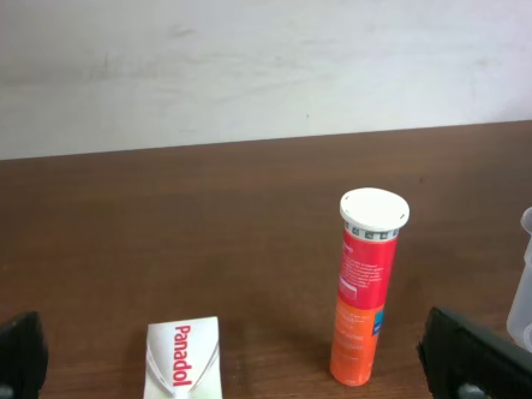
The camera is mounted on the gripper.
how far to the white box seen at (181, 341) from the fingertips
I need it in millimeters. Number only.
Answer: 183
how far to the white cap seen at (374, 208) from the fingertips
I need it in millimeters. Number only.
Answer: 129
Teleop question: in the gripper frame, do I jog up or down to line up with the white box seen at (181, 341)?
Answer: down
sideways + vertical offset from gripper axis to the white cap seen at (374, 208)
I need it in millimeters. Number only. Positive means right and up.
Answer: 71, -24
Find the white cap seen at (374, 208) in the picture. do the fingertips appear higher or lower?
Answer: lower
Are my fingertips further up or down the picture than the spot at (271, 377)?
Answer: up
